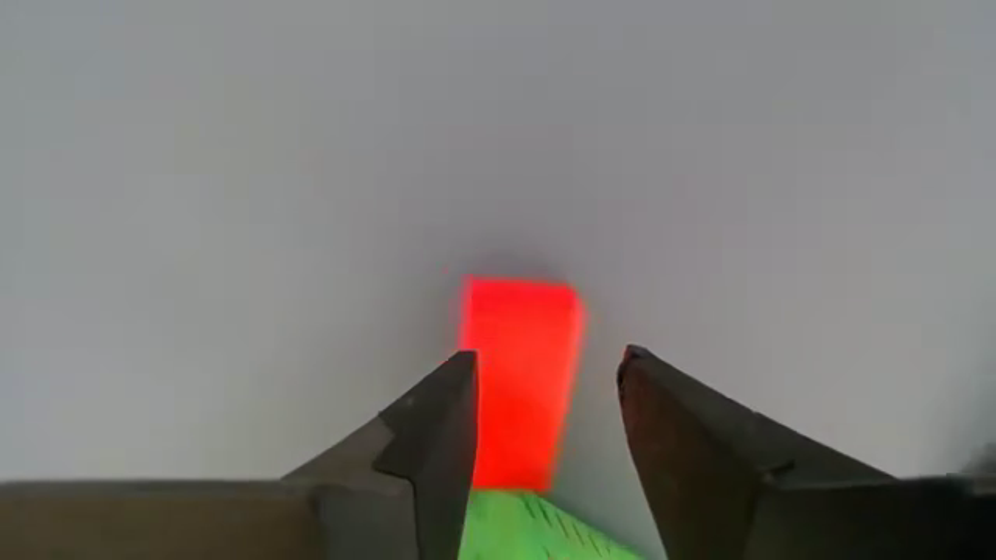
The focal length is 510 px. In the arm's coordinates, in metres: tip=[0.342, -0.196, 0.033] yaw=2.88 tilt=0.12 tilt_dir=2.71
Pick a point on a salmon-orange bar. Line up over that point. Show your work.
Salmon-orange bar: at (523, 316)
Where the gripper would land: (527, 317)
Error right in the picture ≈ -0.001 m
Error up in the picture ≈ 0.000 m
Picture right, in the arm's axes = (cos(yaw), sin(yaw)) = (cos(2.88), sin(2.88)) = (-0.966, 0.259)
Picture up, in the arm's axes = (-sin(yaw), cos(yaw)) = (-0.259, -0.966)
Move = error right × picture right + error up × picture up = -0.001 × (-0.966, 0.259) + 0.000 × (-0.259, -0.966) = (0.001, 0.000) m
Target = tip + move = (0.342, -0.196) + (0.001, 0.000) = (0.343, -0.196) m
Distance to move = √(0.001² + 0.000²) = 0.001 m
Lined up before the move (within 0.02 m)? 0.001 < 0.02, so yes
